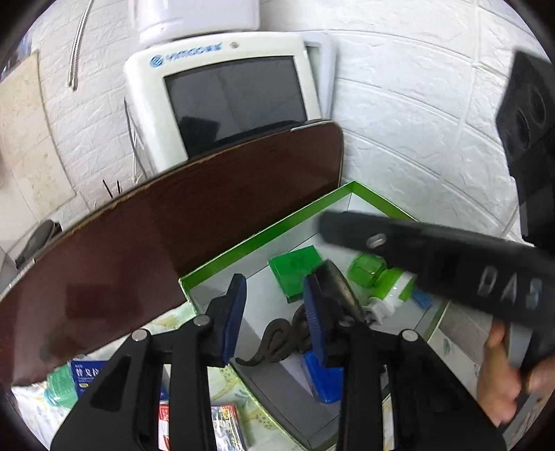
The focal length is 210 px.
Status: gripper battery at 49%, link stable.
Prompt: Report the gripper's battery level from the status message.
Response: 49%

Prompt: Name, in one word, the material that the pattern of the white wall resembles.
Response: brick

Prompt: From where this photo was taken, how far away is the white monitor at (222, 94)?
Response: 165 mm

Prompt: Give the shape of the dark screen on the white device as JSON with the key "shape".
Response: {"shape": "rectangular"}

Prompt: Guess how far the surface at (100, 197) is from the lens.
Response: 475 mm

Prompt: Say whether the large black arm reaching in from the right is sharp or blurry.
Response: Blurry, out of focus

